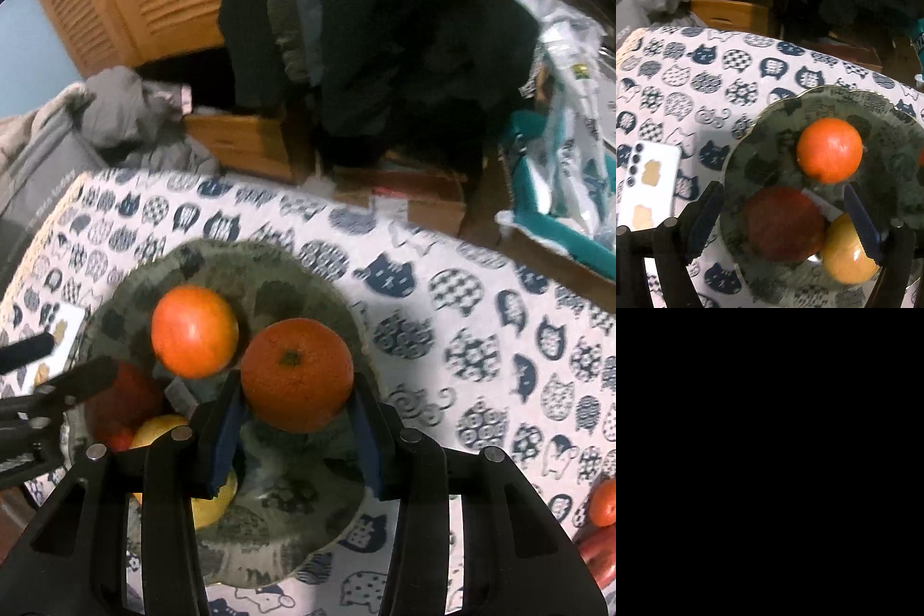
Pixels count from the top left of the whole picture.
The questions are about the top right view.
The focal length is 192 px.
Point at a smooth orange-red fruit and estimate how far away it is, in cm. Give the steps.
Pixel: (829, 149)
Endpoints: (815, 179), (844, 121)
Span in pixels = sqrt((844 - 815)**2 + (179 - 121)**2) = 65 px
Actual span ~ 6.3 cm
Distance from the camera = focal length * actual span / span in pixels = 192 * 6.3 / 65 = 18.6 cm
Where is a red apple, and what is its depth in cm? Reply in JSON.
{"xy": [784, 224], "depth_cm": 13.3}
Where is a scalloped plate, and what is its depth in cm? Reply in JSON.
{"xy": [902, 121], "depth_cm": 19.6}
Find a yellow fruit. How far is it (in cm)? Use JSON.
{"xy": [847, 252], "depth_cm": 12.3}
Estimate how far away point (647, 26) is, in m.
0.275
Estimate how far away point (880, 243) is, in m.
0.062
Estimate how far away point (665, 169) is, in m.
0.186
